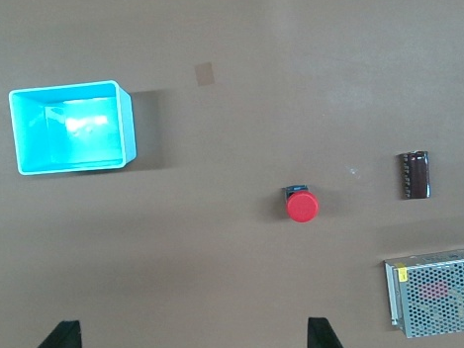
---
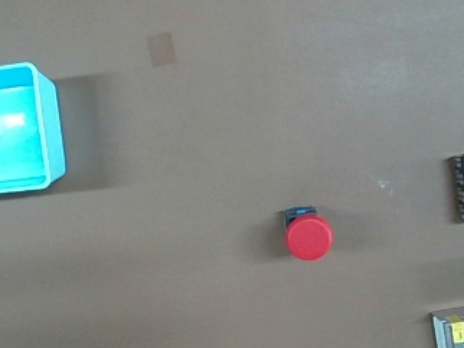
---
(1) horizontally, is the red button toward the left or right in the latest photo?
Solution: Right
